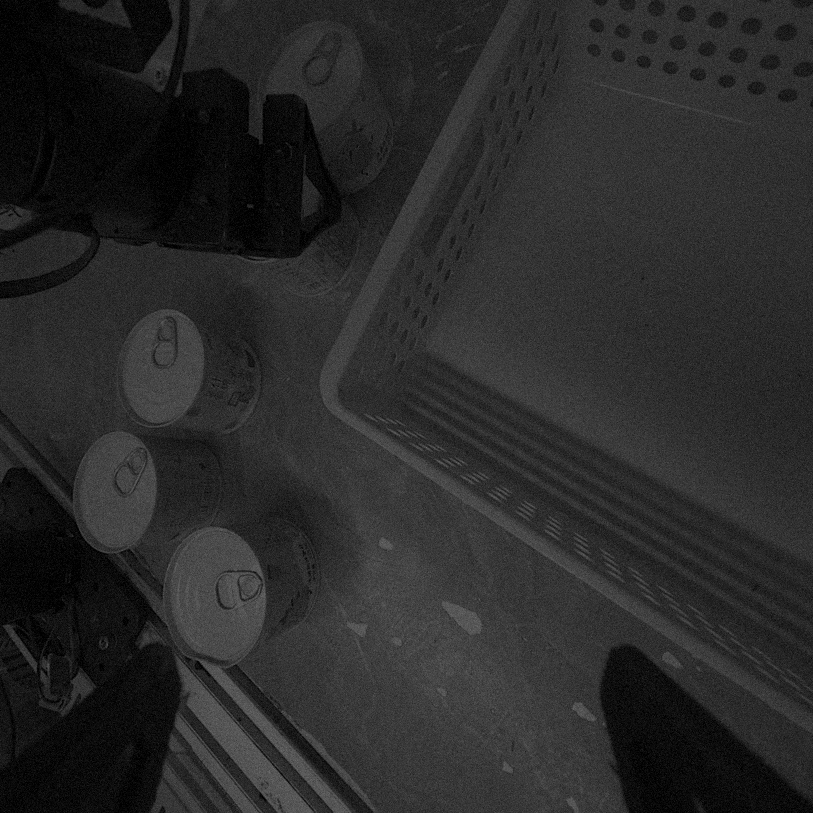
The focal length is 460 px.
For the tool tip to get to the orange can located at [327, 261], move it 38 mm left, 32 mm up and 256 mm forward.
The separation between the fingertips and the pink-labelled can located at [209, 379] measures 240 mm.
